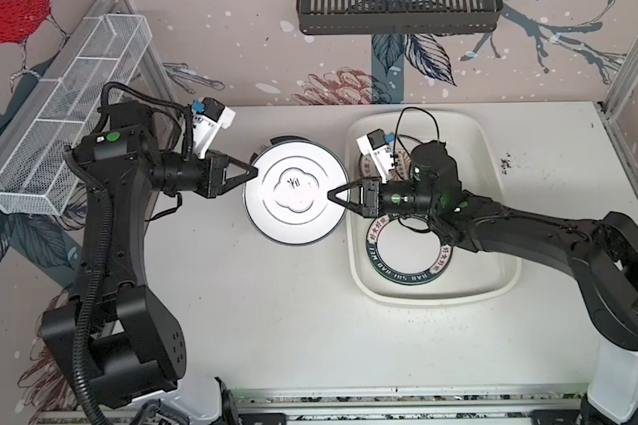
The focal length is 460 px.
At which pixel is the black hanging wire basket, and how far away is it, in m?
(330, 3), 0.955 m
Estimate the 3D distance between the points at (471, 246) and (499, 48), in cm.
64.5
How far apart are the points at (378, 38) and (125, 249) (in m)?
0.795
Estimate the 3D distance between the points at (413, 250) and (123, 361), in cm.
59.9
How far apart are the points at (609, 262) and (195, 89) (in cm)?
107.2
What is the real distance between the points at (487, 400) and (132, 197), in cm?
68.2
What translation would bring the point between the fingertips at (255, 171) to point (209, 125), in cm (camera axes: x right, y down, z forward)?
-5.3, -7.4, -6.8
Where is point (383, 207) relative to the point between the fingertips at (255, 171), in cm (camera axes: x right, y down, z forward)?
21.6, 5.9, -1.3
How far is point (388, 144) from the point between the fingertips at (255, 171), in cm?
22.9
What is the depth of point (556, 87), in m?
1.221
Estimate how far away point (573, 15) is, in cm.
107.3
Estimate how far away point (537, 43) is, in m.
1.133
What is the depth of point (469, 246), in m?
0.679
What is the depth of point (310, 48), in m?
1.134
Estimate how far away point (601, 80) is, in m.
1.219
